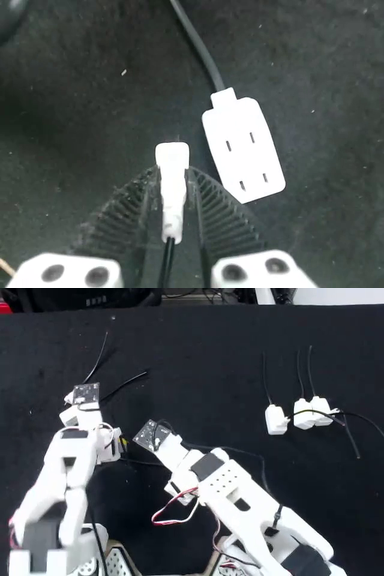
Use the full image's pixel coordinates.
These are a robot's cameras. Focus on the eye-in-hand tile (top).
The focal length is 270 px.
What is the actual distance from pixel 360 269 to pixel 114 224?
0.165 metres

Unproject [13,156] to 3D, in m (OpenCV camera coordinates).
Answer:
(-0.096, 0.009, 0.149)

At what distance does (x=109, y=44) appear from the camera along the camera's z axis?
0.445 feet

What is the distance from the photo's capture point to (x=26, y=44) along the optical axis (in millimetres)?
135

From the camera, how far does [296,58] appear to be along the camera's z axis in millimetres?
140

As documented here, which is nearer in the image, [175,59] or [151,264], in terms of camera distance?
[175,59]

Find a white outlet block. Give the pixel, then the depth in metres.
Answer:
[243,147], 0.132 metres

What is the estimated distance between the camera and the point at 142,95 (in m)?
0.142

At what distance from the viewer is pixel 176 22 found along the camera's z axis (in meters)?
0.134

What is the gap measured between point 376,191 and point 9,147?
20.9 cm

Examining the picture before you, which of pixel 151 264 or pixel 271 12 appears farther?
pixel 151 264

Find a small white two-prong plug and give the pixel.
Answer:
[171,157]

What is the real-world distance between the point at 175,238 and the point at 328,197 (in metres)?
0.096

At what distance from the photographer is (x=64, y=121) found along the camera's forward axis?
0.144m

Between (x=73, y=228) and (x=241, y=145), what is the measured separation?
10.8 cm

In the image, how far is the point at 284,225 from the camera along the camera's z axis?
163 millimetres

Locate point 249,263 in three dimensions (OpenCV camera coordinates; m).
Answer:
(0.017, 0.034, 0.075)

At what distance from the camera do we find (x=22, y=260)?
164mm
